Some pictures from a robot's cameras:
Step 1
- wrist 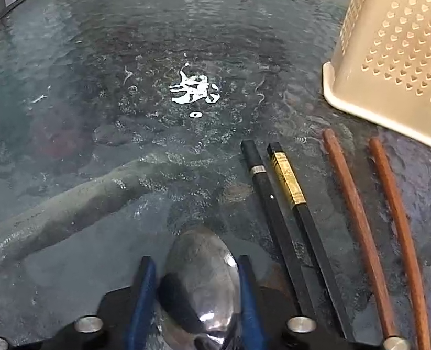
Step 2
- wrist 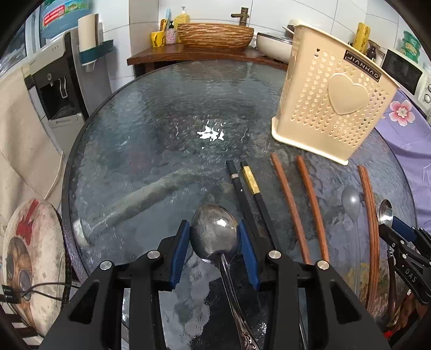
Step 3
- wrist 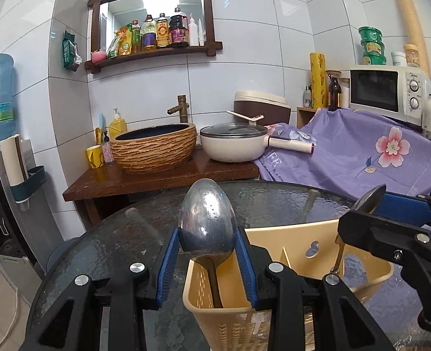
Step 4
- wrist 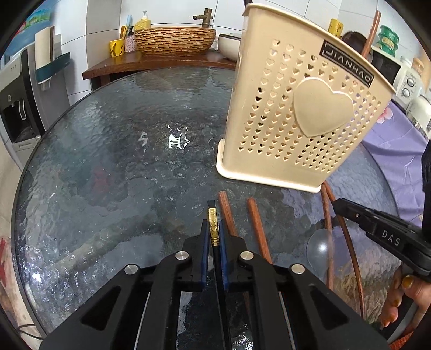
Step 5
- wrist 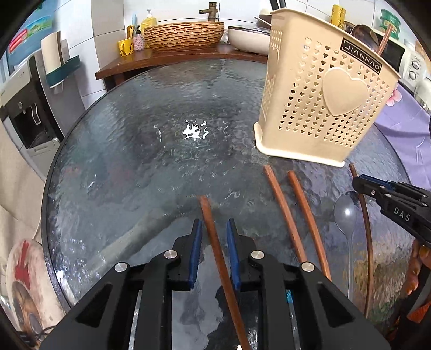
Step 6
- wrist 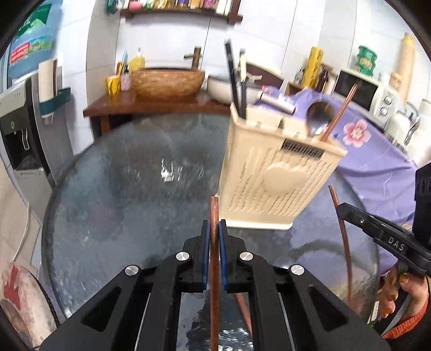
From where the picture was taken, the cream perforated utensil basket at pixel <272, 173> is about 7 inches away.
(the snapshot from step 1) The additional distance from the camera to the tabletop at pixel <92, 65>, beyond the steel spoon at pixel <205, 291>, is 4 inches.
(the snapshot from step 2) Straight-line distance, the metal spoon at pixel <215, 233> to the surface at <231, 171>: 3 inches.
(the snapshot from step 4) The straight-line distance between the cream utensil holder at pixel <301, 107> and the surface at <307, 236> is 5 inches.
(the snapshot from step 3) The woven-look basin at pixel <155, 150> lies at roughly 26 inches from the camera.
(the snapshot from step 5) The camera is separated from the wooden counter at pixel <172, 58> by 20 inches.
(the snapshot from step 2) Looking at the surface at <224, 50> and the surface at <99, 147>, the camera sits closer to the surface at <99, 147>.
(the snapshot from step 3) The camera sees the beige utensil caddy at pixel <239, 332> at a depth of 4 inches.
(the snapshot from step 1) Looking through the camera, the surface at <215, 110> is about 8 inches away.
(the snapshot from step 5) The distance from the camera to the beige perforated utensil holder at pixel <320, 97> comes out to 4 inches.
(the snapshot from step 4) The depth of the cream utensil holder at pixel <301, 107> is 4 inches.
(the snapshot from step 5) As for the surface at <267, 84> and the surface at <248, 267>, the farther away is the surface at <267, 84>.
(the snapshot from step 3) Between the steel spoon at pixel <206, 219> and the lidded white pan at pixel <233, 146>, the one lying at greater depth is the lidded white pan.
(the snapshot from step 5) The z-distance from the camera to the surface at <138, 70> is 22 inches.
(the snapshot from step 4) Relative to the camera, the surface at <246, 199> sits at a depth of 6 inches.
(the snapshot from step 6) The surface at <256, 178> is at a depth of 7 inches.
